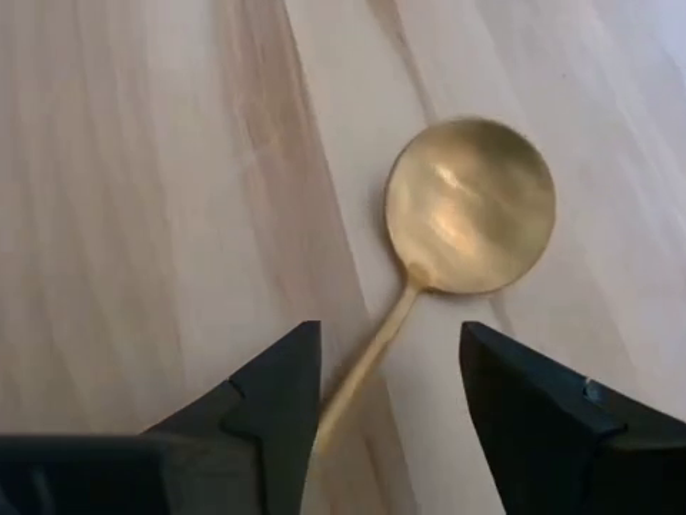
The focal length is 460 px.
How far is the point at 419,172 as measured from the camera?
0.14 meters

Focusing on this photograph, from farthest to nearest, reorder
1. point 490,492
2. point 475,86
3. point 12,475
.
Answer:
point 475,86
point 490,492
point 12,475

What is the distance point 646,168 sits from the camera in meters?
0.17

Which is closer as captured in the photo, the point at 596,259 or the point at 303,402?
the point at 303,402

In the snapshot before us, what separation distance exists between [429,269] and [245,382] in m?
0.08

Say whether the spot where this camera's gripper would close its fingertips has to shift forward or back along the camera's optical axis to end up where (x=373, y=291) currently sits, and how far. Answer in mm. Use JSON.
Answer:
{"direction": "forward", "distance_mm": 32}

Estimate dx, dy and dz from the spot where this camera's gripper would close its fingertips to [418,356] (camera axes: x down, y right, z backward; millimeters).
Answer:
(10, 11, -26)

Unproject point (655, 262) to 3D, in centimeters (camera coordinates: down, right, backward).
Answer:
(0.2, 10.8, -15.8)

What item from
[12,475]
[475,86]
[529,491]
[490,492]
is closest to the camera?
[12,475]

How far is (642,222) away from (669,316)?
0.03 metres

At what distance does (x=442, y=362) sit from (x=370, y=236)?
44 millimetres

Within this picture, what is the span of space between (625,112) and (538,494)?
0.529 feet

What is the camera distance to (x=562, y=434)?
0.213ft

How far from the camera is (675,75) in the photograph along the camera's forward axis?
20.3 centimetres

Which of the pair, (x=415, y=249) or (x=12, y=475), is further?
(x=415, y=249)

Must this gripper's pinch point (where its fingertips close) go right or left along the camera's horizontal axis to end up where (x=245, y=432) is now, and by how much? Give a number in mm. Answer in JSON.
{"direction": "left", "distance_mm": 23}

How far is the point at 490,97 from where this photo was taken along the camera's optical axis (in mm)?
155

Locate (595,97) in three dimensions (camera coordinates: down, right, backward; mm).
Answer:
(-60, 96, -174)

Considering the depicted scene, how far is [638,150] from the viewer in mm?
172

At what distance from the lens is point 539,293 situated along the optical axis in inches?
5.41

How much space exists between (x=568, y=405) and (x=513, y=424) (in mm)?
16

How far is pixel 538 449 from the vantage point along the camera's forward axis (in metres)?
0.07

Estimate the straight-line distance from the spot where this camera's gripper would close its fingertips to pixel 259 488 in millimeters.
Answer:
56

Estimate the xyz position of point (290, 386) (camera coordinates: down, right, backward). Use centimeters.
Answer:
(2.1, -0.8, -7.4)

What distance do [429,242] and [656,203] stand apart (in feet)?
0.31

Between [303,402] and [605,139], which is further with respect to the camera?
[605,139]

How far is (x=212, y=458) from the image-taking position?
1.69 inches
